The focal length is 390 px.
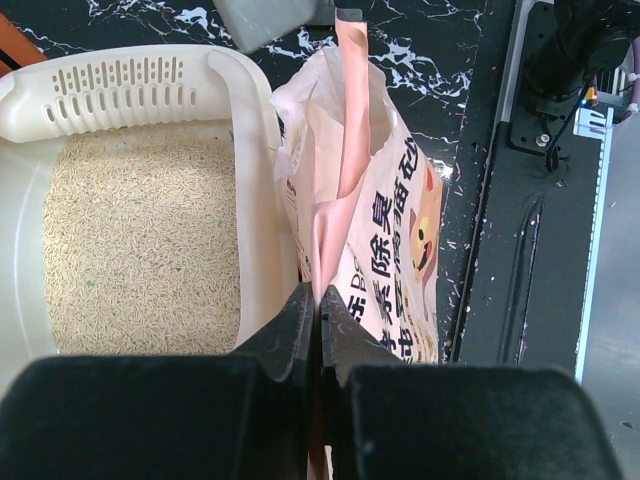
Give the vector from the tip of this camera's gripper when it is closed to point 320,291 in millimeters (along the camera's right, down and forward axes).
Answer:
(2, -4, -23)

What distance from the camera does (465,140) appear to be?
464mm

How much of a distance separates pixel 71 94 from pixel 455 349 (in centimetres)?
45.1

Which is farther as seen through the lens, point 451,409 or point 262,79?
point 262,79

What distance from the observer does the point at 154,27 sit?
18.67 inches

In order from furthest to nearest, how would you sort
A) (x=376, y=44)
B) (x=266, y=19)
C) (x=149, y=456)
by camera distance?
(x=376, y=44), (x=266, y=19), (x=149, y=456)

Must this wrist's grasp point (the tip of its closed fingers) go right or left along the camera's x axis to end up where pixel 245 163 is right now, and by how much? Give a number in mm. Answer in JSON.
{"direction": "left", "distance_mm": 56}

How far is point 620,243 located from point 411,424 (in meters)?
0.509

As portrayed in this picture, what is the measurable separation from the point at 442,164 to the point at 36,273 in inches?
17.63

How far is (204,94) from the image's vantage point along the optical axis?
1.180 ft

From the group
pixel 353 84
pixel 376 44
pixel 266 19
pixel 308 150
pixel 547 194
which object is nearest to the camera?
pixel 353 84

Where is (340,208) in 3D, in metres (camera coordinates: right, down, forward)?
(0.006, -0.012, 0.129)

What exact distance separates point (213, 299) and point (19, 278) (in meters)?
0.186

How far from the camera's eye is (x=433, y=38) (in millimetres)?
477

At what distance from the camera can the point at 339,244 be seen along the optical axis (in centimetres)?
13.1

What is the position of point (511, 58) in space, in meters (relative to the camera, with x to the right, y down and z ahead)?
(0.232, -0.226, 0.471)

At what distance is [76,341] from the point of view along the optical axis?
15.46 inches

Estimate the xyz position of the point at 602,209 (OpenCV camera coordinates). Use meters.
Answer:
(0.315, -0.038, 0.432)

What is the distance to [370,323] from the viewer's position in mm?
185

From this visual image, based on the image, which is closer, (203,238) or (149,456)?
(149,456)

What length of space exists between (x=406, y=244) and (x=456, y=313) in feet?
0.631

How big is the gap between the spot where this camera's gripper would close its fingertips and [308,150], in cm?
6.7

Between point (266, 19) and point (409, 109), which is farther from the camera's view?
point (409, 109)

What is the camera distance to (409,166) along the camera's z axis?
0.253m

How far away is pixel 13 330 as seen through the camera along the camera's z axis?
1.175 feet

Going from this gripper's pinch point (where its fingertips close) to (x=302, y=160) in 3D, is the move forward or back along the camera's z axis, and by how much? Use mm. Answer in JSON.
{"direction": "forward", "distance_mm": 31}

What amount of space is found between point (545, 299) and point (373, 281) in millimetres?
300
